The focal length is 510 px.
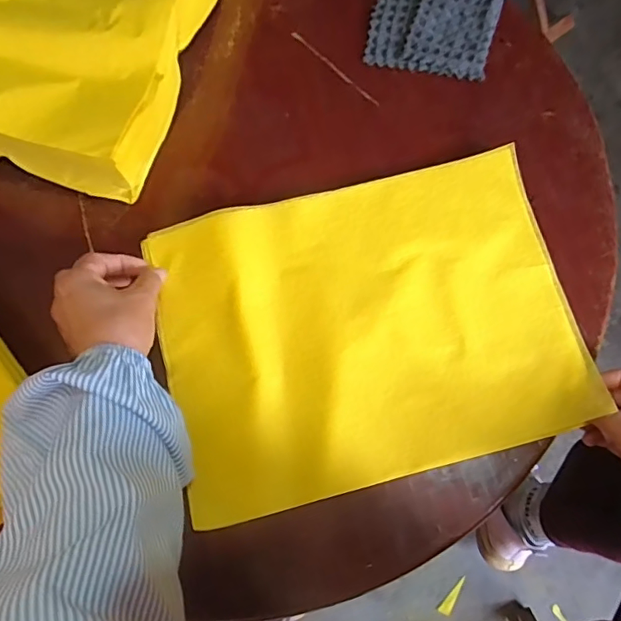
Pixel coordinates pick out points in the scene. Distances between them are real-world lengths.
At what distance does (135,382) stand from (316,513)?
17.6 cm

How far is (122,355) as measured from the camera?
36.0 centimetres

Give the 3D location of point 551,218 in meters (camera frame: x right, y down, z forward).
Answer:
(0.241, -0.091, 0.501)

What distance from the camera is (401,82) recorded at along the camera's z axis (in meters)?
0.55

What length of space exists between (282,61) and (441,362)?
35.4 centimetres

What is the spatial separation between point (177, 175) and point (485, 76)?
1.077ft

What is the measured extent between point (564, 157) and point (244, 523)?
46.1cm

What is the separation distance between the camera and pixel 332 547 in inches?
15.59

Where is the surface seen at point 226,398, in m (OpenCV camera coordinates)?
(-0.070, 0.076, 0.431)

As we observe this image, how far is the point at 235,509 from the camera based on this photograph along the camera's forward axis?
0.40 m

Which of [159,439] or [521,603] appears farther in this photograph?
[521,603]

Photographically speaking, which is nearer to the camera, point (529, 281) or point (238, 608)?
point (238, 608)

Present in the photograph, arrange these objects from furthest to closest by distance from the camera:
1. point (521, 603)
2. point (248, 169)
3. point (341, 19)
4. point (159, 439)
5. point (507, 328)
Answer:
point (521, 603)
point (341, 19)
point (248, 169)
point (507, 328)
point (159, 439)

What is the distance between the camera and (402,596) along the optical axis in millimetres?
821

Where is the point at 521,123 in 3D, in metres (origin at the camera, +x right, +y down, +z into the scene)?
(0.217, -0.190, 0.529)

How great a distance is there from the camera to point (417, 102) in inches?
21.18

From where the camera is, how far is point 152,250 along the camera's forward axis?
0.49 metres

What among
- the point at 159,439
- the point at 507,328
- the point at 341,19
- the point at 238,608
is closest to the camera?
the point at 159,439

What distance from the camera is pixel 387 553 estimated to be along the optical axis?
1.282 feet

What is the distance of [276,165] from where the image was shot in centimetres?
52.1

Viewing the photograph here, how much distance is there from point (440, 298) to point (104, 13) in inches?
15.36

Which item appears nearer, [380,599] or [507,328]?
[507,328]

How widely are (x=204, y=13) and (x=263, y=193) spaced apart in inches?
8.09
